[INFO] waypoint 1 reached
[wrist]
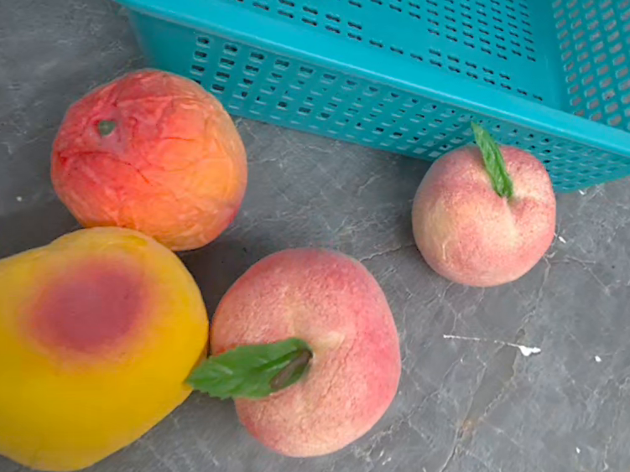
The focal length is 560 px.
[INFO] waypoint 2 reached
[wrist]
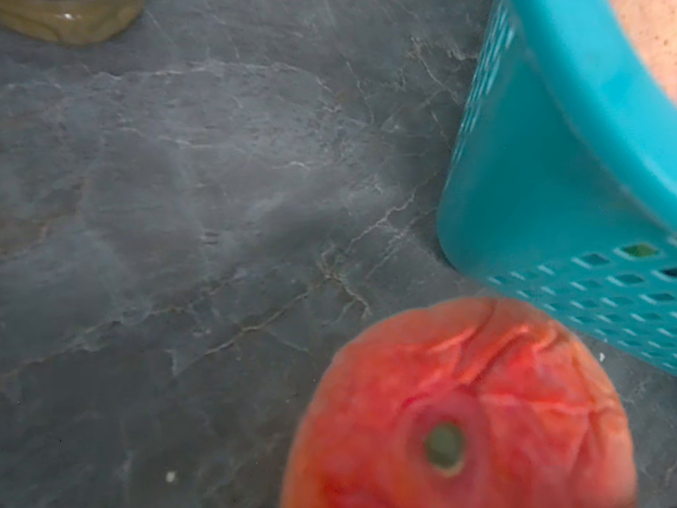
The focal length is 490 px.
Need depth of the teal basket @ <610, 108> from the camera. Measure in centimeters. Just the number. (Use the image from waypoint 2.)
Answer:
4.7
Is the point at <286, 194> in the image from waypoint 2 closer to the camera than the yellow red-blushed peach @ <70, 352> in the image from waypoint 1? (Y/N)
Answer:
Y
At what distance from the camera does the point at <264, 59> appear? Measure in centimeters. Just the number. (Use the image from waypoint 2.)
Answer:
16.3
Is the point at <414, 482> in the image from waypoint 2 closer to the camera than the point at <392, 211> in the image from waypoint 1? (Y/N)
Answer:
Y
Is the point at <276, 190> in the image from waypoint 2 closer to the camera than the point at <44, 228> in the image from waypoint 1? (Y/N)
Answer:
Y
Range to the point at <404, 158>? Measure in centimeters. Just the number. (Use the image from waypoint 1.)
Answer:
35.2
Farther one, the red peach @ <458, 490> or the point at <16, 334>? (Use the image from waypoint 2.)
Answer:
point at <16, 334>
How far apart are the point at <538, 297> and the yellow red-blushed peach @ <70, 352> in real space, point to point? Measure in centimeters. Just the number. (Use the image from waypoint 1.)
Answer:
26.0
